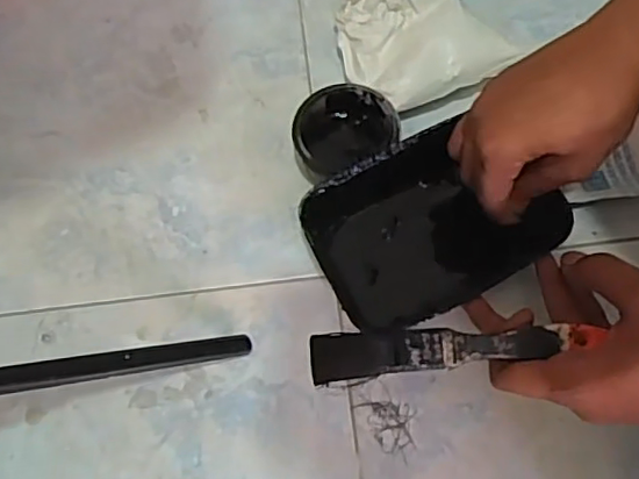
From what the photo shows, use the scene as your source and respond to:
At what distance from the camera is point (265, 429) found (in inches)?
19.00

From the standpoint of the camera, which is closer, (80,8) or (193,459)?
(193,459)

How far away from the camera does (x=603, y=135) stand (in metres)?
0.386

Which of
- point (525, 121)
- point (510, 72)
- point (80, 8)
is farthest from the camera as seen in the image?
point (80, 8)

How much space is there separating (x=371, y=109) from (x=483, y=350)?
0.226 metres

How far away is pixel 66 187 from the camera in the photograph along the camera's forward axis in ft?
1.811

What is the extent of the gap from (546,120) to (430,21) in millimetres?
193

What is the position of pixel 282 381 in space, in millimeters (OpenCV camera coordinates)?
(-26, 102, 493)

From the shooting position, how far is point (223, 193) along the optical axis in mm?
544

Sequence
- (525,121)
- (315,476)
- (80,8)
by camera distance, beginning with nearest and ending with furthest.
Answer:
(525,121)
(315,476)
(80,8)

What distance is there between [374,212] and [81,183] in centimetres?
23.6

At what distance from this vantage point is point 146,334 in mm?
508

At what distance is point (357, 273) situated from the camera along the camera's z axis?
1.696 ft

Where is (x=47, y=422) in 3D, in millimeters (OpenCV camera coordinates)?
(-194, 130, 488)

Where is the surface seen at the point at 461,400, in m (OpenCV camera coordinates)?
(0.101, 0.114, 0.485)

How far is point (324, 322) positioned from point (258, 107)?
0.191 meters

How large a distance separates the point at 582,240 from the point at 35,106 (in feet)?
1.500

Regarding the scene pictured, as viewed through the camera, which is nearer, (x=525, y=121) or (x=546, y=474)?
(x=525, y=121)

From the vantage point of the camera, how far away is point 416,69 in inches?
20.99

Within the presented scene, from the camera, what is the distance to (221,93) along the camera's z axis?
57.4 cm

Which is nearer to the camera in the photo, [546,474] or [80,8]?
[546,474]

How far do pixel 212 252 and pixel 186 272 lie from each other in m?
0.025

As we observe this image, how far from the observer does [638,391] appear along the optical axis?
365mm
